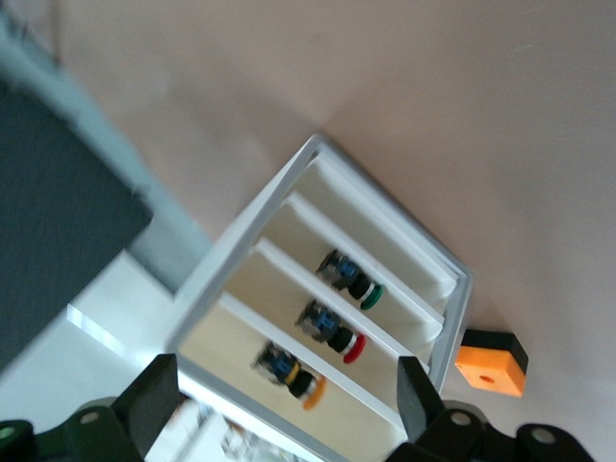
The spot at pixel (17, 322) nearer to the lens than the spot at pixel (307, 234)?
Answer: No.
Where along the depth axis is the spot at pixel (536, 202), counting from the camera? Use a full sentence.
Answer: The distance from the camera to the spot at pixel (536, 202) is 36.9 centimetres.
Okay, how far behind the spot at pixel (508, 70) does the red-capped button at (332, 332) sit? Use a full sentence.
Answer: The red-capped button at (332, 332) is farther from the camera than the spot at pixel (508, 70) by 12.3 centimetres.
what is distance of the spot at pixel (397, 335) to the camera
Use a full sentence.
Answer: The spot at pixel (397, 335) is at a depth of 47.9 centimetres.
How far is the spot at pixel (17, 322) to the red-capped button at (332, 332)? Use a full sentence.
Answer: Taking depth into account, the spot at pixel (17, 322) and the red-capped button at (332, 332) are 247.7 centimetres apart.
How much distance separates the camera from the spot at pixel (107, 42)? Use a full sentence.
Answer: The spot at pixel (107, 42) appears at a camera distance of 50.8 centimetres.
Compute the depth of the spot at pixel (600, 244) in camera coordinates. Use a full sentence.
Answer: Relative to the camera, the spot at pixel (600, 244) sits at a depth of 36.9 centimetres.
